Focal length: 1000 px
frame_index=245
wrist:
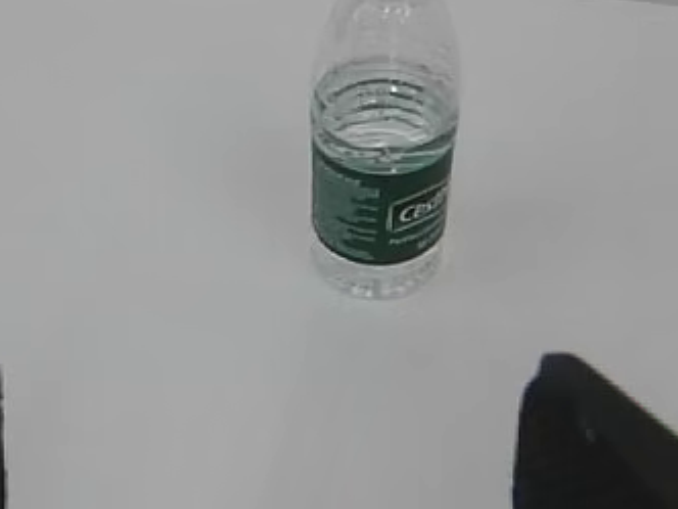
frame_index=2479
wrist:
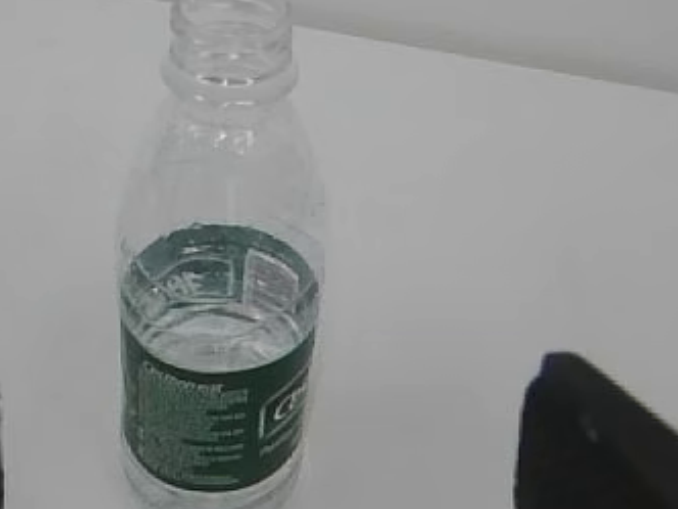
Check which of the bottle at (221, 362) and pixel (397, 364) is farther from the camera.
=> pixel (397, 364)
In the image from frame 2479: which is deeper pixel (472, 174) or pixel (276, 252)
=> pixel (472, 174)
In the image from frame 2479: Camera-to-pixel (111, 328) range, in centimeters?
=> 38.5
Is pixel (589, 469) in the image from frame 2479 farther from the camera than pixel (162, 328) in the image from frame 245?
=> nope
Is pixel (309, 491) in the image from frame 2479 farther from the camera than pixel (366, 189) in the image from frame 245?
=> nope
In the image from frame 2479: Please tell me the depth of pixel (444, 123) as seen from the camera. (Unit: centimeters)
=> 51.6
